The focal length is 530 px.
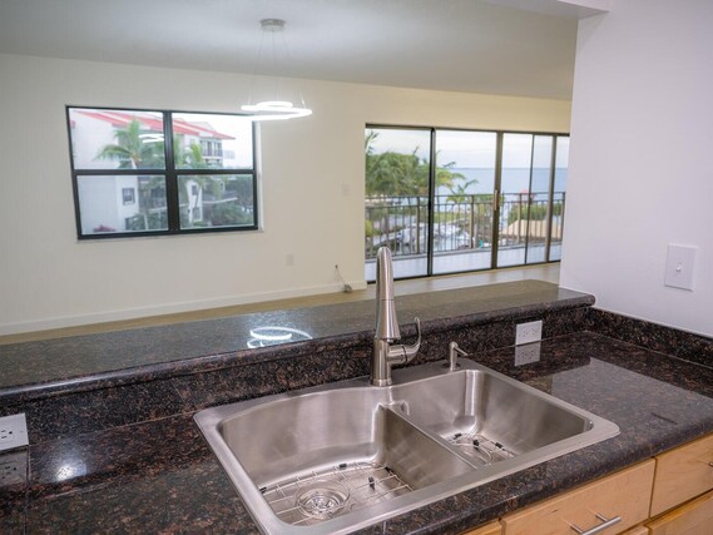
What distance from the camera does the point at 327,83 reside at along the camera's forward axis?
237 inches

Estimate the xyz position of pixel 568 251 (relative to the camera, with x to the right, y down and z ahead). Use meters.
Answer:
(0.79, -0.06, 1.97)

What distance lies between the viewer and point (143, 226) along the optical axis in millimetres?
5375

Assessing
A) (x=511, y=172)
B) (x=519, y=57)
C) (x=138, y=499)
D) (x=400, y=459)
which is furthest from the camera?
(x=511, y=172)

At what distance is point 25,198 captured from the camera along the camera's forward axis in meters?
4.79

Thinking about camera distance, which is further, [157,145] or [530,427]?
[157,145]

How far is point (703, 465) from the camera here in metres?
1.24

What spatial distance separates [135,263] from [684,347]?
4.89 m

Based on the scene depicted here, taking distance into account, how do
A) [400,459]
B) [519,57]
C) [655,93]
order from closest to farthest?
1. [400,459]
2. [655,93]
3. [519,57]

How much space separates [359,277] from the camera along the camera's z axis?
21.5 ft

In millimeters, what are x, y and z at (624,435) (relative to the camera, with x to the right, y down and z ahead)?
(568, 356, 1127)

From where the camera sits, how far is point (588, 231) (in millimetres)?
1890

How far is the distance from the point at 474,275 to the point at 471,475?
655 centimetres

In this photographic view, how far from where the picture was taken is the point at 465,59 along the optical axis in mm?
4843

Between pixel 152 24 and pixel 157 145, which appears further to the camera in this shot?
pixel 157 145

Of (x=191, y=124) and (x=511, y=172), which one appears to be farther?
(x=511, y=172)

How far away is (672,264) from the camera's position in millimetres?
1631

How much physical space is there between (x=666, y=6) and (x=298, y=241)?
482cm

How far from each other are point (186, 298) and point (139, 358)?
14.9 feet

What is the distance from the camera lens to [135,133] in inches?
206

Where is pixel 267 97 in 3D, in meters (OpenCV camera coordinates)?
(-0.97, -1.85, 5.75)

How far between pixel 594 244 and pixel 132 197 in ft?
15.2

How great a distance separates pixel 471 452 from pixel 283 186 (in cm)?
488
